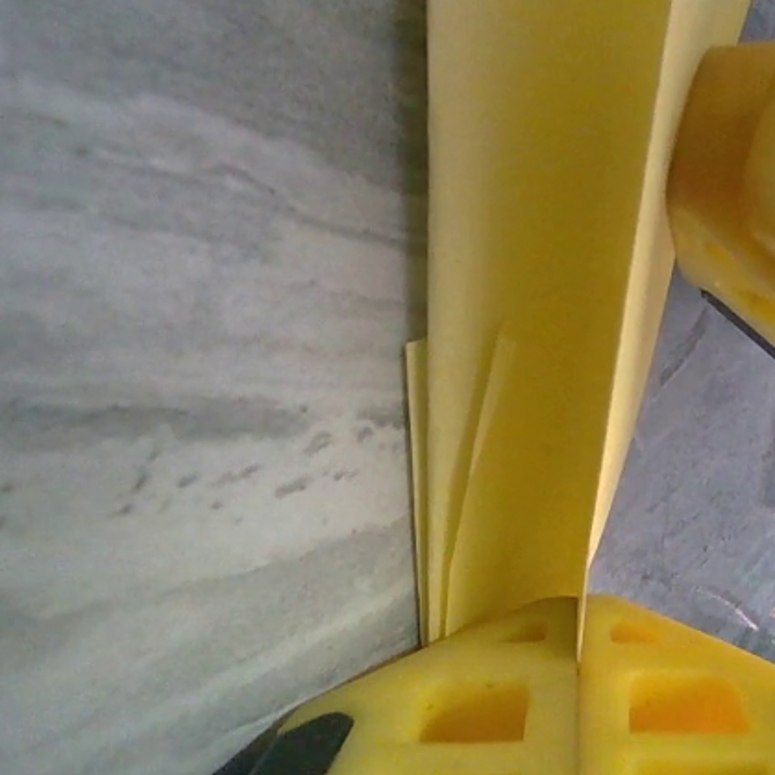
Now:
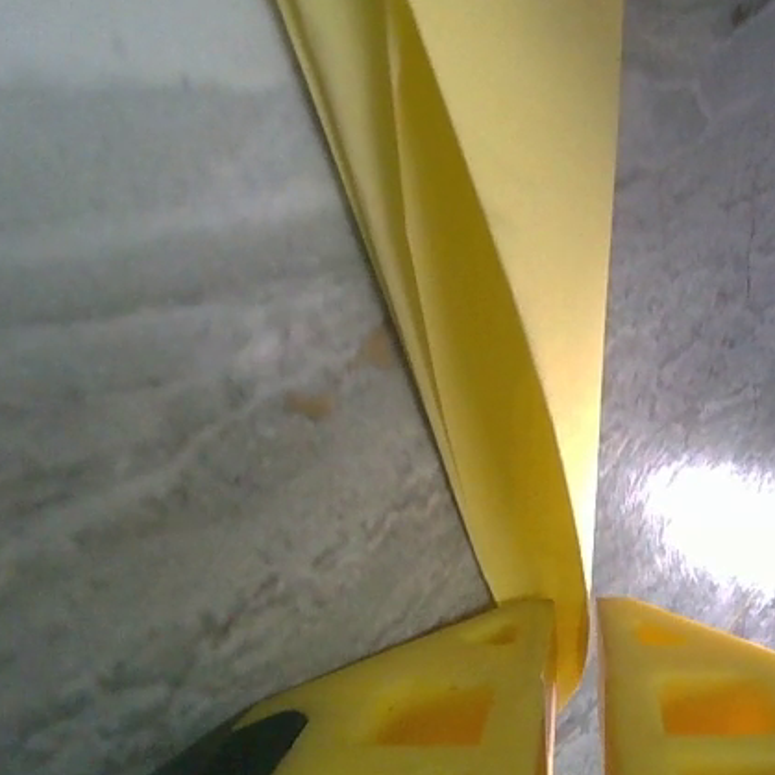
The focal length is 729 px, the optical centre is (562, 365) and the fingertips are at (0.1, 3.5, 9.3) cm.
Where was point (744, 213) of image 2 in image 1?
[662, 511]
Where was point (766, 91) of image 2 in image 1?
[679, 419]
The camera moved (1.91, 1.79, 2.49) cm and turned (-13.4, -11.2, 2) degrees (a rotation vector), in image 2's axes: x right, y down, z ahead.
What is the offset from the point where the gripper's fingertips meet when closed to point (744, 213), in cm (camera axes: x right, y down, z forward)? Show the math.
Same point in image 1: (662, 511)
Lens distortion: small
Without the rotation = (662, 511) rotated by (13.4, 11.2, -2) degrees = (813, 335)
Disparity in y = 335 - 213 = 122 px
Pixels from centre = 335 - 365 = -30 px
Depth = (focal length × move down - pixels from centre × move ahead) / disparity = (729 × 1.79 - (-30) × 2.49) / 122 = (1304.91 - (-74.7)) / 122 = 1379.61 / 122 = 11.3 cm
Right of the camera = (x - centre x) × depth / focal length = (744 - 562) × 11.3 / 729 = 2.8 cm
Down from the camera = (y - centre y) × depth / focal length = (213 - 365) × 11.3 / 729 = -2.4 cm
From the fingertips = (right, down, depth) - fingertips = (2.8, -2.4, 11.3) - (0.1, 3.5, 9.3) = (2.7, -5.9, 2.0) cm
Would closing now pinch that exact spot? no
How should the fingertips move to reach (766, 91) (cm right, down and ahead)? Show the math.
Same point in image 1: (679, 419)
Lens distortion: small
Without the rotation = (679, 419) rotated by (13.4, 11.2, -2) degrees = (834, 238)
Disparity in y = 238 - 91 = 147 px
Pixels from centre = 238 - 365 = -127 px
Depth = (focal length × move down - pixels from centre × move ahead) / disparity = (729 × 1.79 - (-127) × 2.49) / 147 = (1304.91 - (-316.23)) / 147 = 1621.14 / 147 = 11.0 cm
Right of the camera = (x - centre x) × depth / focal length = (766 - 562) × 11.0 / 729 = 3.1 cm
Down from the camera = (y - centre y) × depth / focal length = (91 - 365) × 11.0 / 729 = -4.1 cm
From the fingertips = (right, down, depth) - fingertips = (3.1, -4.1, 11.0) - (0.1, 3.5, 9.3) = (3.0, -7.6, 1.7) cm
Would closing now pinch that exact spot? no
